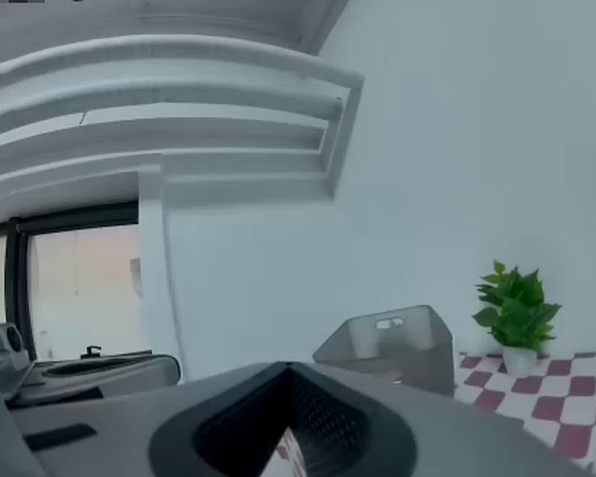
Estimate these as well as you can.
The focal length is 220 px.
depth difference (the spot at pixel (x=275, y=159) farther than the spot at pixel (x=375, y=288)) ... 18 cm
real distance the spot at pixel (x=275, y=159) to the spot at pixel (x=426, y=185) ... 80 cm
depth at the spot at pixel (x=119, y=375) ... 9 cm
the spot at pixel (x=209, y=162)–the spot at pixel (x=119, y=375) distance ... 109 cm
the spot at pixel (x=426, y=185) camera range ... 75 cm
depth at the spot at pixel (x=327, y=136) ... 125 cm
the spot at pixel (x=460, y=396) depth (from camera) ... 39 cm
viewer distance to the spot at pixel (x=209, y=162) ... 102 cm
